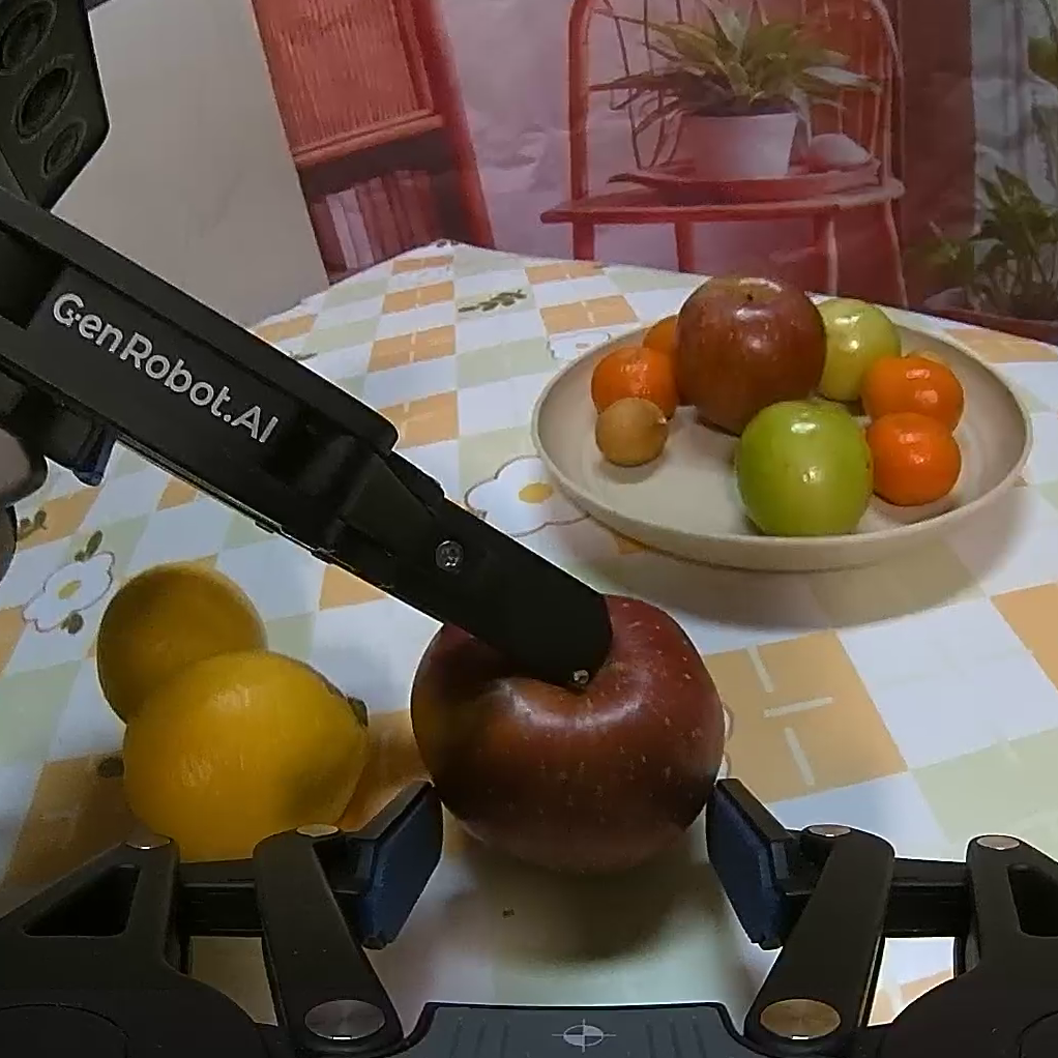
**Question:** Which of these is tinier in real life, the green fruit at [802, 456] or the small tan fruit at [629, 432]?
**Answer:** The small tan fruit

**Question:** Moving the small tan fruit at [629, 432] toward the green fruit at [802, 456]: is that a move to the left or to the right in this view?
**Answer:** Right

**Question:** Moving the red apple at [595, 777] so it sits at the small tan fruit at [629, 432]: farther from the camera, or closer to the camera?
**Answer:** Farther

